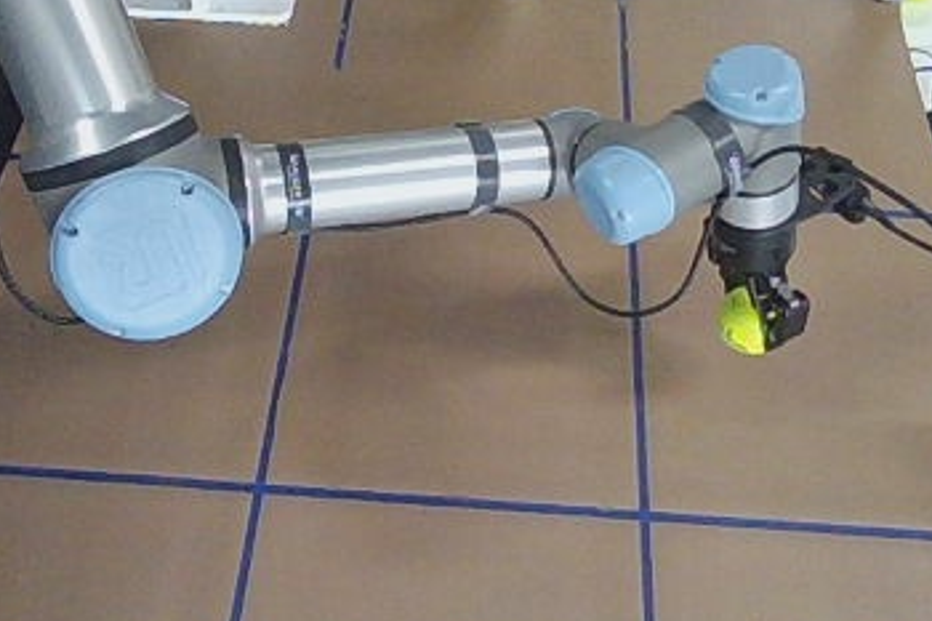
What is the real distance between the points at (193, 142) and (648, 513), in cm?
63.3
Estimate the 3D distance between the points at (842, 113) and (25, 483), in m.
1.099
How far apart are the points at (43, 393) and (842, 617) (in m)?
0.861
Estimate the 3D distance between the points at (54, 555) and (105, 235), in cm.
53.9
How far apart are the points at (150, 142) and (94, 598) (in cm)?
56.9
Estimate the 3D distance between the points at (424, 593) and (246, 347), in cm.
33.7
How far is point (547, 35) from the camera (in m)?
1.398
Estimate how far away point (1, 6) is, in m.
0.589
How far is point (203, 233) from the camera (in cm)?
61.8
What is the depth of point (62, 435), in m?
1.058
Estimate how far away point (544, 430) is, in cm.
106.0
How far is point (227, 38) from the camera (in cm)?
139.7
